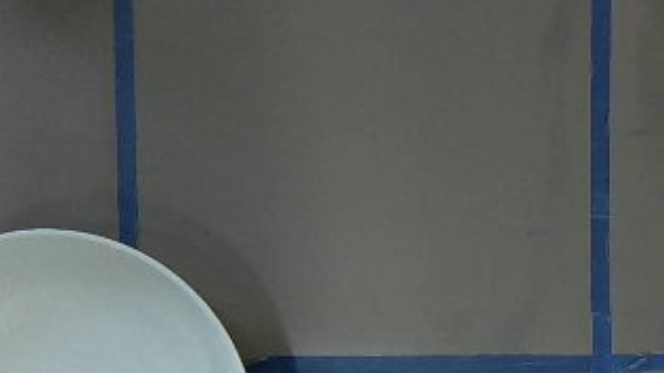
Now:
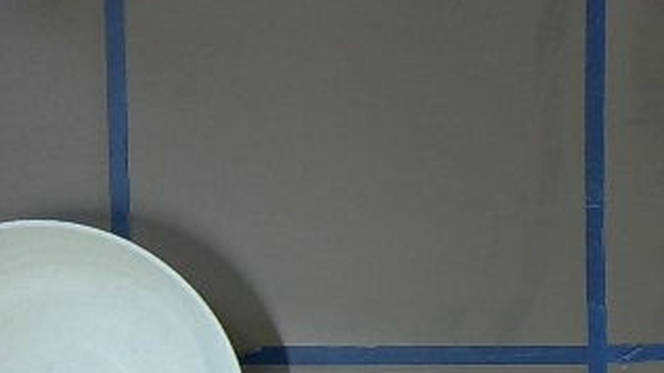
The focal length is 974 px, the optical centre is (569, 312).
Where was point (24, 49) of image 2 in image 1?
[33, 59]
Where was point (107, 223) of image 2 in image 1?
[116, 231]
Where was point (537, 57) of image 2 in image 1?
[542, 68]
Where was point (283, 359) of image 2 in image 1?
[290, 368]
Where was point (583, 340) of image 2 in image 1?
[587, 350]
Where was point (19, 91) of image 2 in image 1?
[29, 101]
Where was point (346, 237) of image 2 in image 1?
[352, 247]
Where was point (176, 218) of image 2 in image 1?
[184, 228]
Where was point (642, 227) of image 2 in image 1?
[646, 237]
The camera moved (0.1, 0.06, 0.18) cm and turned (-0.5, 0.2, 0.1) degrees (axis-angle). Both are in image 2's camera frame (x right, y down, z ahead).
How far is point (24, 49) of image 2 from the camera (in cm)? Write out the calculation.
In image 1: (33, 59)
Lens distortion: small
With the camera's turn undone = (33, 59) rotated by (0.5, -0.2, -0.1) degrees = (27, 50)
Shift in x = 27 - 24 = 3 px, too small to triangulate
Depth by eye: about 49.7 cm
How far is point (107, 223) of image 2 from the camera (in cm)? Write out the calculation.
In image 1: (116, 231)
Lens distortion: small
With the camera's turn undone = (116, 231) rotated by (0.5, -0.2, -0.1) degrees = (111, 223)
Shift in x = 111 - 107 = 4 px, too small to triangulate
Depth by eye: about 50.4 cm
